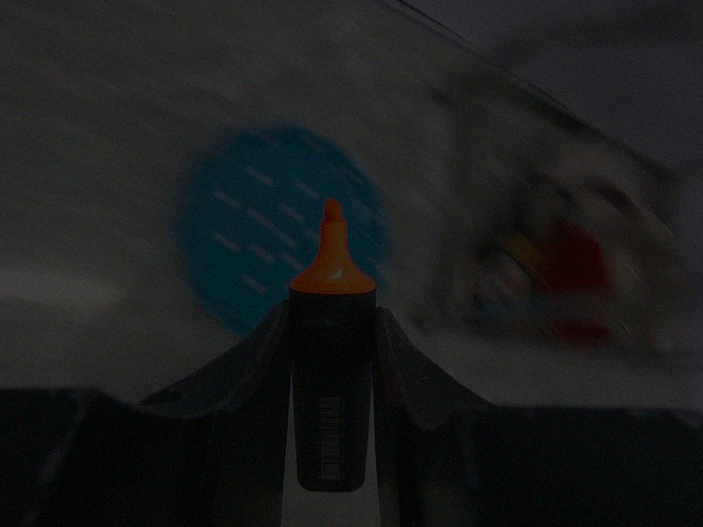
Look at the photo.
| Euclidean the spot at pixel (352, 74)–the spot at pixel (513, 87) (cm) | 21.3 |
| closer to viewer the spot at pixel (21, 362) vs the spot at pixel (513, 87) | spot at pixel (21, 362) |
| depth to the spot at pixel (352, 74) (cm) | 47.3 |
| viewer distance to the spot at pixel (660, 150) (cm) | 61.5 |
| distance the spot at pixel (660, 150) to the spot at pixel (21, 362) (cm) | 76.0 |
